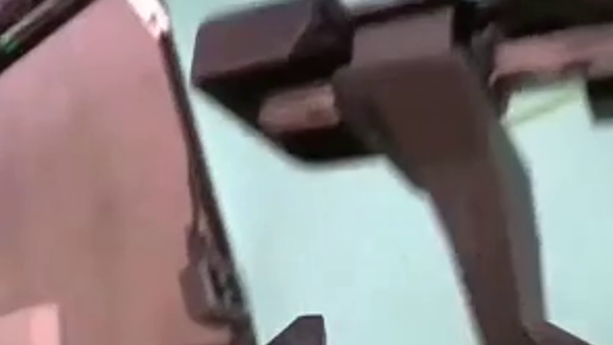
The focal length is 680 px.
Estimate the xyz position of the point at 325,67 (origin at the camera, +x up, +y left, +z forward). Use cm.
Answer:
(2.3, -0.5, 15.1)

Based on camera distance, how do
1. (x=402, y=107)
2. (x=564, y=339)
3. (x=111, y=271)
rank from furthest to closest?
(x=111, y=271), (x=402, y=107), (x=564, y=339)

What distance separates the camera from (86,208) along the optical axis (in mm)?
2020

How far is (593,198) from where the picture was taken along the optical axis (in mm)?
445

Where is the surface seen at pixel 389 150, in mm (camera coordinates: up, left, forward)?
(4, -17, 136)

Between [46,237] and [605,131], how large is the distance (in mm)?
1889

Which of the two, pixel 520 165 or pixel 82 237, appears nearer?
pixel 520 165

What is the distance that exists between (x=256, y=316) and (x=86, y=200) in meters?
1.60

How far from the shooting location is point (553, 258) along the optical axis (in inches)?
17.48

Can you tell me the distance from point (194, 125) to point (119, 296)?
4.226 ft

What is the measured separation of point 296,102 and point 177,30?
0.59m

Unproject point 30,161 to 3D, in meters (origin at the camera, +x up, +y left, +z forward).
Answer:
(0.031, 0.873, 2.241)

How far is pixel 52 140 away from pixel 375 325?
192.5 centimetres

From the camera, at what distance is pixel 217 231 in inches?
23.67

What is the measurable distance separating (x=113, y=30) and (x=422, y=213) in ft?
6.36

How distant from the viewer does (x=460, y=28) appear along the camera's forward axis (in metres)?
0.14

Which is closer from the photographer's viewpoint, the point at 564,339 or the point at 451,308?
the point at 564,339

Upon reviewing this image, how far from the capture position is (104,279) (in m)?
1.88

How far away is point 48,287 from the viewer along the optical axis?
1.99 m

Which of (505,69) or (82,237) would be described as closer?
(505,69)

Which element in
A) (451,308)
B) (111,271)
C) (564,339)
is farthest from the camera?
(111,271)

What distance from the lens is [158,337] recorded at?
1715mm

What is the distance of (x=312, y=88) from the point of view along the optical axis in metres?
0.16
